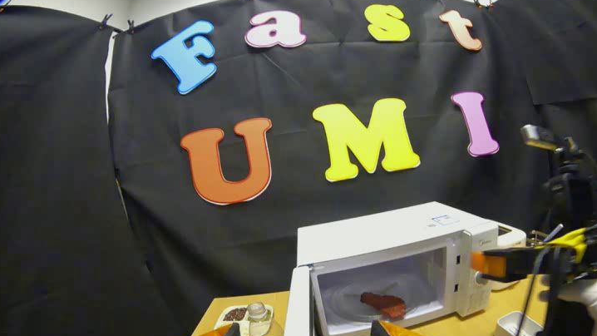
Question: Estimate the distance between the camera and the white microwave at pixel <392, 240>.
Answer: 451 millimeters

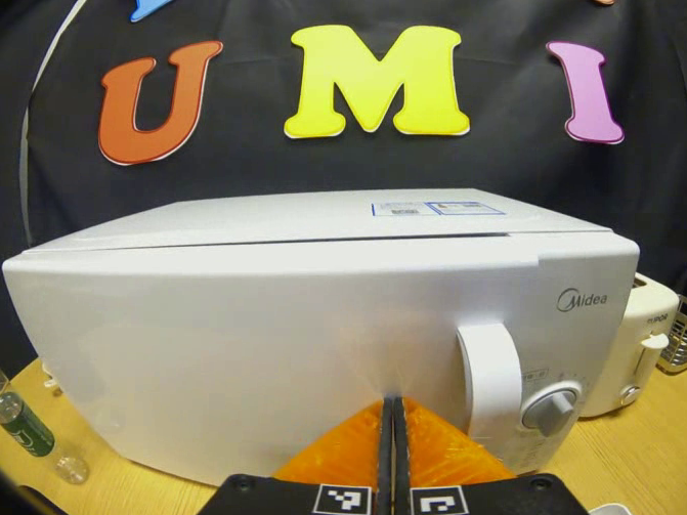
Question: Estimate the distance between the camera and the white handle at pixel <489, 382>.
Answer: 106 millimeters

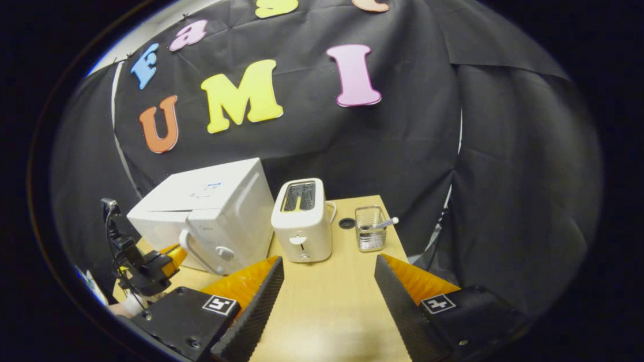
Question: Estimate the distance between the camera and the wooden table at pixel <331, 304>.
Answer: 317 millimeters

